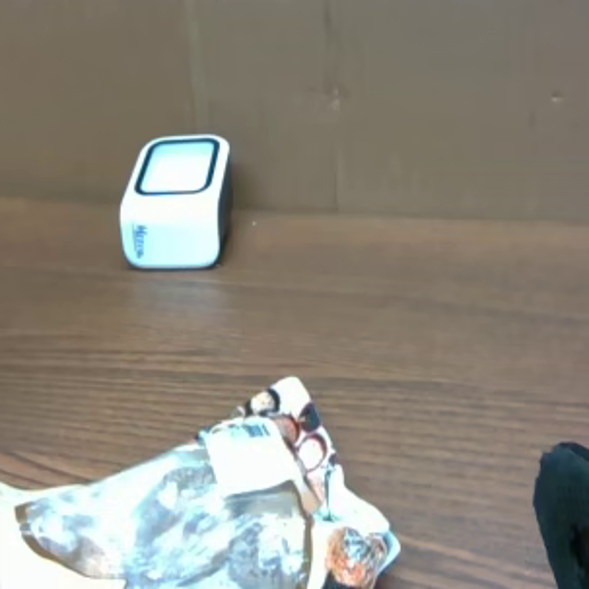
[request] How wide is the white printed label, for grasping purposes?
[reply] Roughly 3.6 cm.
